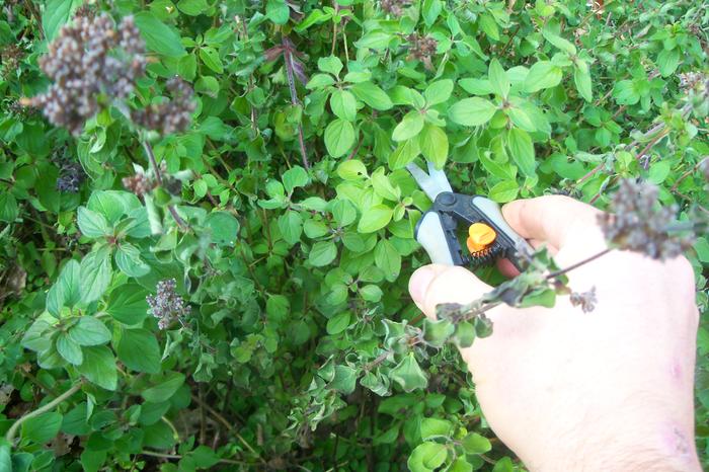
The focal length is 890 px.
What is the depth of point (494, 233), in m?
0.436
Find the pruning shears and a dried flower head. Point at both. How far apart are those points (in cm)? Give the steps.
Pruning shears: pixel (465, 213), depth: about 45.1 cm
Dried flower head: pixel (89, 69), depth: about 28.9 cm
Offset in the image plane: about 14.9 cm
Depth offset = 45.1 - 28.9 = 16.2 cm
Straight-line distance = sqrt(offset in the image plane^2 + depth offset^2) = sqrt(14.9^2 + 16.2^2) = 22.0 cm
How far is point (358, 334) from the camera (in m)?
0.476
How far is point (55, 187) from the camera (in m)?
0.525
